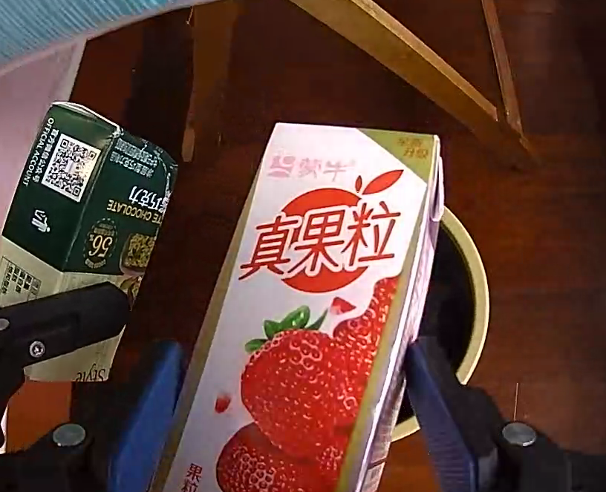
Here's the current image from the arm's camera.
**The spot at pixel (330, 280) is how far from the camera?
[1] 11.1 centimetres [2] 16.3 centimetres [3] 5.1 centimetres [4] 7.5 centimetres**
[1] 11.1 centimetres

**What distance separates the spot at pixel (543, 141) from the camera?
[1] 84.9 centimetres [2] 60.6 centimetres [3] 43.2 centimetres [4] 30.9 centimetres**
[2] 60.6 centimetres

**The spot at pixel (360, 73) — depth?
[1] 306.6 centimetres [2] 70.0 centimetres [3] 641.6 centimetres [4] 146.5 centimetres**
[2] 70.0 centimetres

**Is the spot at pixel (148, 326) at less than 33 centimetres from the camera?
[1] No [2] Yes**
[1] No

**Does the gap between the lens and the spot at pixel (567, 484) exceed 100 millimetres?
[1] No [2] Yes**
[1] No

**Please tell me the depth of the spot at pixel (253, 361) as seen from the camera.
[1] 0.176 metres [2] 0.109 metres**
[2] 0.109 metres

